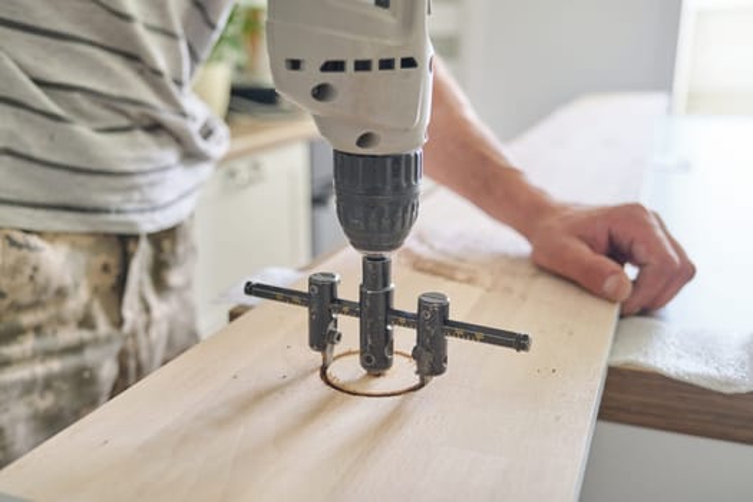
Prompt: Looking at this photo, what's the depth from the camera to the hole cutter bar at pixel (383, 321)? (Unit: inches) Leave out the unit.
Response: 22.8

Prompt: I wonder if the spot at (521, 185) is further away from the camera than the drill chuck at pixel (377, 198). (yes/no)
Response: yes

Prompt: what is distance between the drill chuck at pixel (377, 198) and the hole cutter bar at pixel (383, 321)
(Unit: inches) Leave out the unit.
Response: 2.7

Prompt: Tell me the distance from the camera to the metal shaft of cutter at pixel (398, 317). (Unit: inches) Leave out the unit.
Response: 22.7

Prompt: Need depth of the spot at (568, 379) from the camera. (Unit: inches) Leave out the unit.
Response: 23.3

